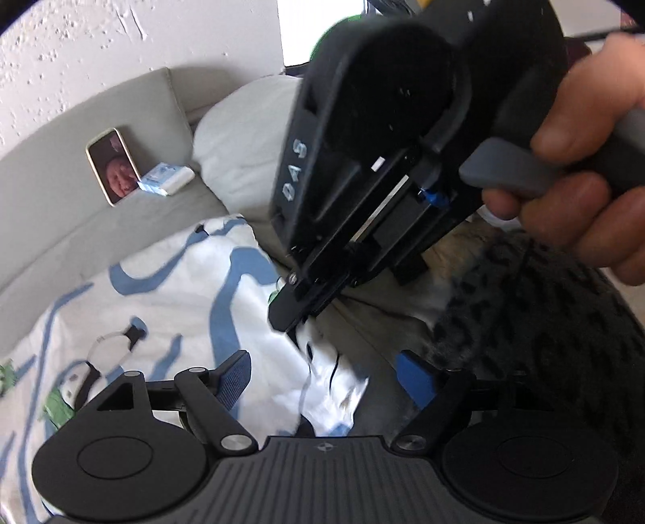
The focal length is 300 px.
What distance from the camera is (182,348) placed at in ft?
0.681

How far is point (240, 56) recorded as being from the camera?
0.671 metres

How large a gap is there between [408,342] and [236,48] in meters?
0.894

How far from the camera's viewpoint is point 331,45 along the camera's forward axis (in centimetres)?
5.6

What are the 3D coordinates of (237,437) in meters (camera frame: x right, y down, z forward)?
(-0.021, 0.037, 0.061)

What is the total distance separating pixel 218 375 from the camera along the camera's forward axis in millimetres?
100

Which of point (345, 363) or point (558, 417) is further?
point (345, 363)

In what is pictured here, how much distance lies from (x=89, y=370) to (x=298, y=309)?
0.201 m

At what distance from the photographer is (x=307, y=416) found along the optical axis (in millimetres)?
169

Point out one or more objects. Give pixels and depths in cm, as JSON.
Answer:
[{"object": "panda-print cloth", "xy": [194, 298], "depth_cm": 24.6}]

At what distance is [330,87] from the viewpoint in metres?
0.062

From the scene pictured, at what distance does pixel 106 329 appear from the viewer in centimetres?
23.4

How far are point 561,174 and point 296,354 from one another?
17.6 cm

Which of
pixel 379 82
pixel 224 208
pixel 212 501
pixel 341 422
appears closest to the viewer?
pixel 212 501

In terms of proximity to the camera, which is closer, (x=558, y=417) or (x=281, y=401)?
(x=558, y=417)

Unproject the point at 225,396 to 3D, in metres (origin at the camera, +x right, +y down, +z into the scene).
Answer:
(-0.038, 0.043, 0.101)

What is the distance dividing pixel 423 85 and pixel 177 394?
0.389ft

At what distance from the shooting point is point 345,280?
5.92 inches
